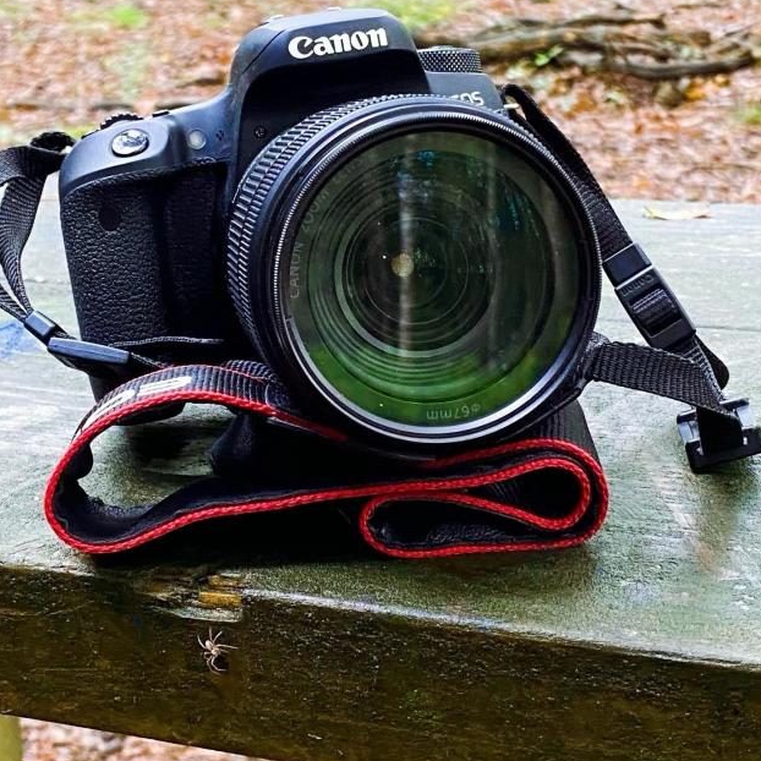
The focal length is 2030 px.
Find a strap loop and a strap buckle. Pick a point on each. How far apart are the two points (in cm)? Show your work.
Strap loop: pixel (335, 472), depth: about 47.6 cm
Strap buckle: pixel (76, 348), depth: about 50.3 cm
Offset in the image plane: about 7.1 cm
Depth offset = 50.3 - 47.6 = 2.7 cm
Total distance = sqrt(offset in the image plane^2 + depth offset^2) = sqrt(7.1^2 + 2.7^2) = 7.6 cm
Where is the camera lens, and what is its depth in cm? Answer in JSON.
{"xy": [417, 270], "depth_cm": 48.0}
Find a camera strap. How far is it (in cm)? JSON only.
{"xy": [605, 360], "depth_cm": 49.7}
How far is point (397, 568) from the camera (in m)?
0.466
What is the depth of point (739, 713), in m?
0.428
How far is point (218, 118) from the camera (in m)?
0.545
